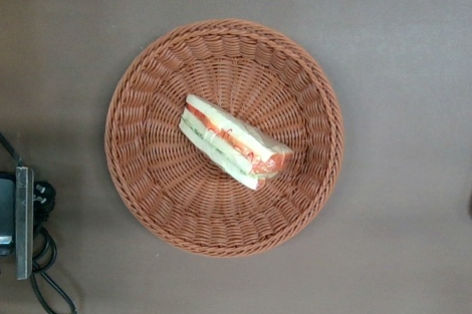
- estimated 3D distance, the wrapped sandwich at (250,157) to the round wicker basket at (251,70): 6 in.
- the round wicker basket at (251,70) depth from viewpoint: 19 in.
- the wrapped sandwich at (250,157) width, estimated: 2 in.
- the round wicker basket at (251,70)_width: 11 in.
